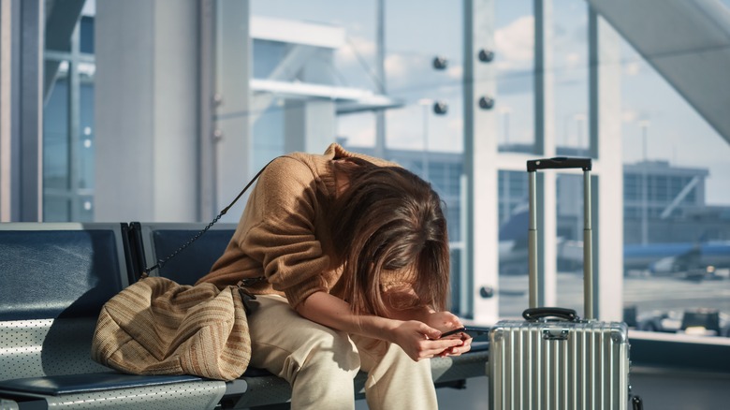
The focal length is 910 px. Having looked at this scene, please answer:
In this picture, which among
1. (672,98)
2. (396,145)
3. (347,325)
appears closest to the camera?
(347,325)

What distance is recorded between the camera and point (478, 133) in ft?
17.5

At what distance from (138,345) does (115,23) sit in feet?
15.9

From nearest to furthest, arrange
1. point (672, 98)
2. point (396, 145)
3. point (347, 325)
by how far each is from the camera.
point (347, 325) < point (672, 98) < point (396, 145)

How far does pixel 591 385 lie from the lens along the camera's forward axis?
2.18 meters

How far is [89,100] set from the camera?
6.85 m

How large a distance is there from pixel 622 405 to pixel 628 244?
9.51ft

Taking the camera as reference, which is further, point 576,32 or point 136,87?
point 136,87

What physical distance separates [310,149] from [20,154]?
7.36 ft

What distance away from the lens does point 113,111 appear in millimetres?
6465

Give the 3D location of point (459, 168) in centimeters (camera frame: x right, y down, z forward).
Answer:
(56, -22, 541)

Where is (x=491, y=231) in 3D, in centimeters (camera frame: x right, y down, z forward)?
(75, 16, 534)

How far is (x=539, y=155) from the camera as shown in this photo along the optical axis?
5.23 meters

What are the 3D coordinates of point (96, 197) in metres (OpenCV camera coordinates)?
(-1.97, -0.06, 6.65)

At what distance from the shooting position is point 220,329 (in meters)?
1.96

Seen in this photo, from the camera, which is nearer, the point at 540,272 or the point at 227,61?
the point at 540,272

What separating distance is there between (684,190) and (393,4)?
213 centimetres

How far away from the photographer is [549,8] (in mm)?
5211

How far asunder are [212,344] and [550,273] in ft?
11.4

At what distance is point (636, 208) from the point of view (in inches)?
194

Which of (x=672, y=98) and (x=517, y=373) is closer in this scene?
(x=517, y=373)

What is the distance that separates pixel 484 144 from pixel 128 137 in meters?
2.60

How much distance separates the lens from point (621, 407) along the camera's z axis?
7.11 feet
